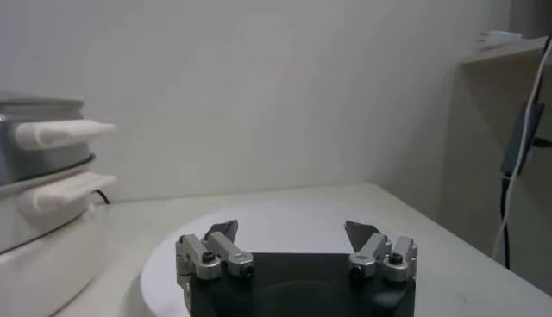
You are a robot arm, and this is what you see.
Input: What depth does the camera see pixel (260, 170) at? Use m.
Output: 0.676
Input: please estimate depth for pixel (392, 129)
Use m.
Output: 0.676
Input: Relative to the camera, is pixel (36, 184) farther off than pixel (103, 211)? Return a boolean.
Output: False
Input: Checking: how far is pixel (244, 113) from my camera right now? Use m.
Output: 0.645
Input: What's the distance to pixel (478, 84) from the camera position? Use m.
Output: 0.670
Input: What depth does the camera see pixel (167, 195) at? Use m.
Output: 0.673
Input: How far do you reckon pixel (392, 129) is from pixel (167, 195)? Use m.
Output: 0.552
